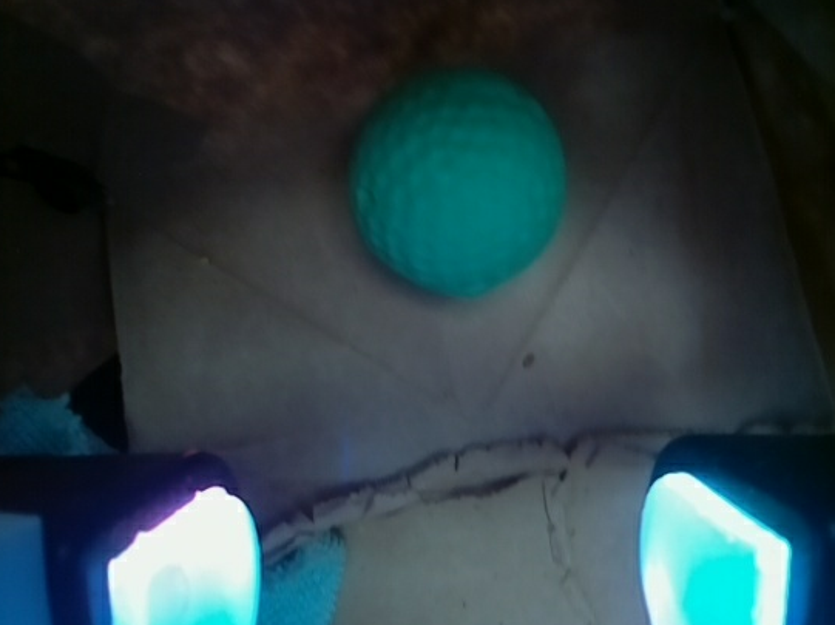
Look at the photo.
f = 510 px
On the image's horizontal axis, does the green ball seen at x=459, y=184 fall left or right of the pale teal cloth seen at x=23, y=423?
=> right
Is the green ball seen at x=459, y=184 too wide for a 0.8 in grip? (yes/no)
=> yes
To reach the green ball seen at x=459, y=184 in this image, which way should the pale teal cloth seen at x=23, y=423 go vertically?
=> up
